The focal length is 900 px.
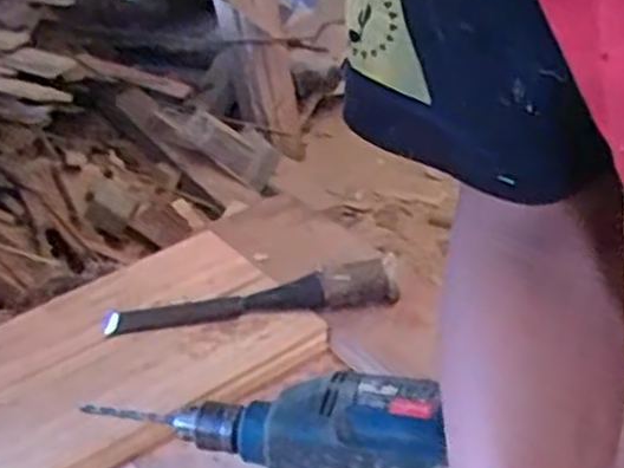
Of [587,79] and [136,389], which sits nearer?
[587,79]

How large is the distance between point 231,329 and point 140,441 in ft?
0.41

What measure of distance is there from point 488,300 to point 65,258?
2151 mm

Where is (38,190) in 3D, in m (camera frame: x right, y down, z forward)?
(-0.746, -0.117, 2.513)

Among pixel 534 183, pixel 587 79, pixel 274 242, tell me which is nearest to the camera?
pixel 587 79

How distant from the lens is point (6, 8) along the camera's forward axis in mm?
2584

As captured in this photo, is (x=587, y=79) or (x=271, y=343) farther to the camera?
(x=271, y=343)

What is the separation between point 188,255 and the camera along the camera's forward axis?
0.87 metres

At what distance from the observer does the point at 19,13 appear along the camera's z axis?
258.4cm

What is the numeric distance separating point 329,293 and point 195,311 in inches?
5.03

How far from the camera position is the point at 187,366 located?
28.43 inches

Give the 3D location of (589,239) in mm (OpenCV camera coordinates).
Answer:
(125, 2, 397)

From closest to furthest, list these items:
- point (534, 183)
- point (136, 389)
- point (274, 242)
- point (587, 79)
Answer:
point (587, 79) < point (534, 183) < point (136, 389) < point (274, 242)

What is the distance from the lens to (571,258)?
394 millimetres

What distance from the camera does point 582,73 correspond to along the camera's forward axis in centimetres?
29.2

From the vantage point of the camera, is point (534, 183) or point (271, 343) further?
point (271, 343)

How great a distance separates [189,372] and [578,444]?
15.75 inches

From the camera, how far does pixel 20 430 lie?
2.291 feet

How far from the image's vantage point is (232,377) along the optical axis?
713mm

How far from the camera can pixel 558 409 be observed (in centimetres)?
38.0

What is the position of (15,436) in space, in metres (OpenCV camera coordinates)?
(-0.223, 0.153, 0.692)

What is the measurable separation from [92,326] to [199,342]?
0.11 meters

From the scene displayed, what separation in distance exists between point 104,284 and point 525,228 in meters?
0.54
